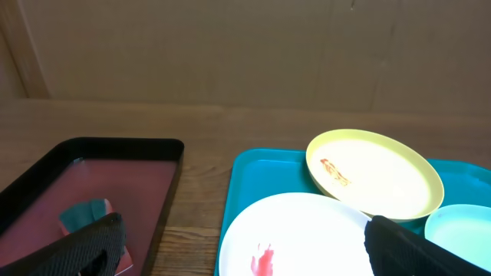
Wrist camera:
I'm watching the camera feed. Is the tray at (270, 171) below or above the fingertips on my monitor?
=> above
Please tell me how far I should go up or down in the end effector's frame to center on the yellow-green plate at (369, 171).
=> down by 14.4 cm
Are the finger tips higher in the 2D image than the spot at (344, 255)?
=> yep
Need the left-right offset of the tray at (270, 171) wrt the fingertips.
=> right by 3.8 cm
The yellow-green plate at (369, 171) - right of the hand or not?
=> yep
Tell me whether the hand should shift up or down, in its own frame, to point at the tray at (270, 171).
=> down
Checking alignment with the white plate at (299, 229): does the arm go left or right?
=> right
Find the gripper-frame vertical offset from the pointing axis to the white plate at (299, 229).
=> down by 15.0 cm
